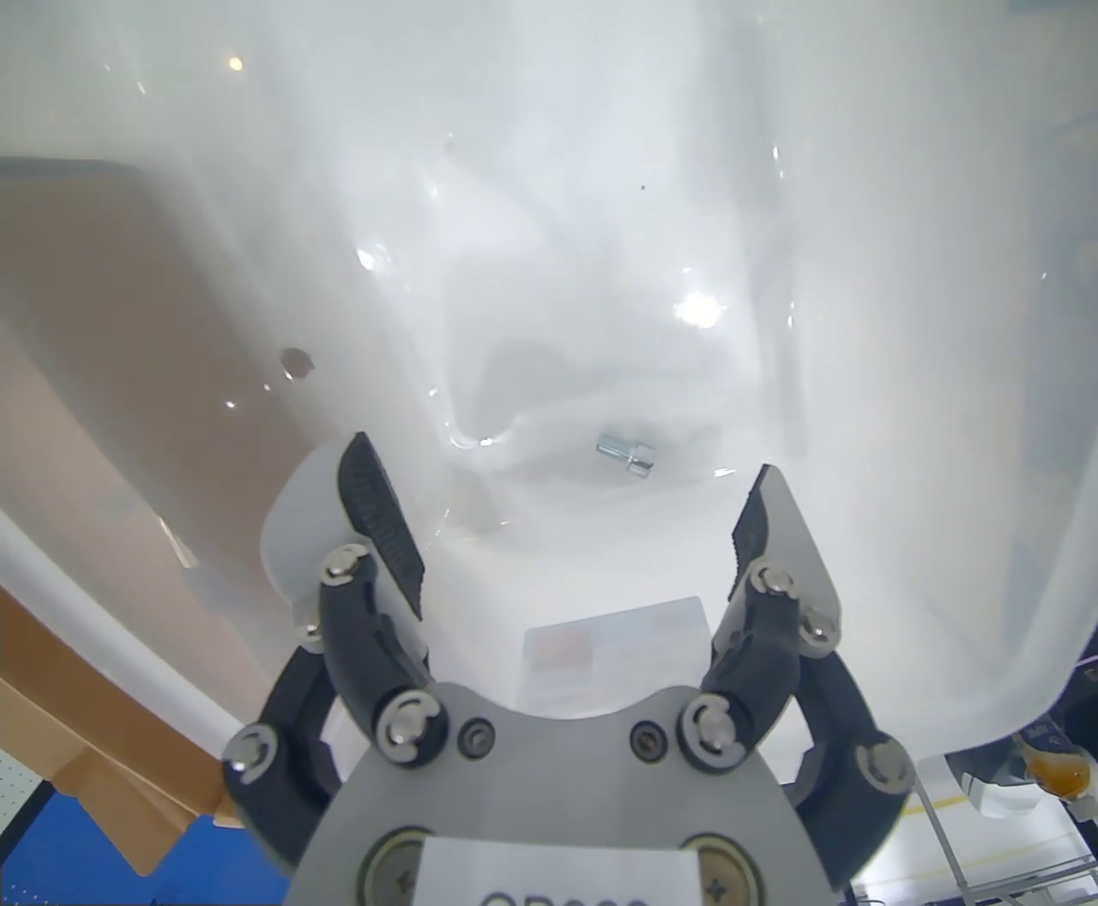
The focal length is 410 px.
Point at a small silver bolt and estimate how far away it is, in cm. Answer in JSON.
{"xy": [626, 454], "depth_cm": 16.2}
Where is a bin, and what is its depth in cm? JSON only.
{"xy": [772, 257], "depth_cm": 12.5}
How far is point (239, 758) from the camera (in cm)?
6.7
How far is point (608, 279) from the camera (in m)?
0.13
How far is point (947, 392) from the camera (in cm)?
14.2
